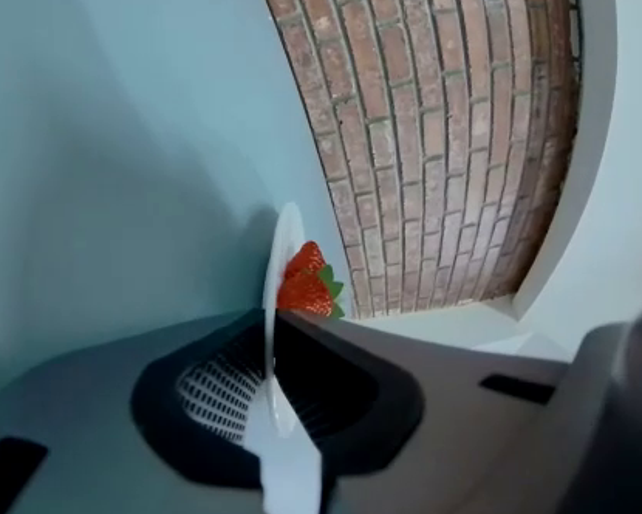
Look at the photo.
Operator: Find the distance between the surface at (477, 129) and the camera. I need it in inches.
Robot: The surface at (477, 129) sits about 17.5 inches away.
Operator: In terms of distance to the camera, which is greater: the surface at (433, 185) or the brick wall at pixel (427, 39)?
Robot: The surface at (433, 185) is further.
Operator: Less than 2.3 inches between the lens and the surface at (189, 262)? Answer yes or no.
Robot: No
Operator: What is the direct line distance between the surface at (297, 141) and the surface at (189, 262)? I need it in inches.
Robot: It comes to 11.3 inches.
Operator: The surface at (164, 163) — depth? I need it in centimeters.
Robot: About 8.1 centimeters from the camera.
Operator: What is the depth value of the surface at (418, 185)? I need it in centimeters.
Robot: 55.5 centimeters, roughly.
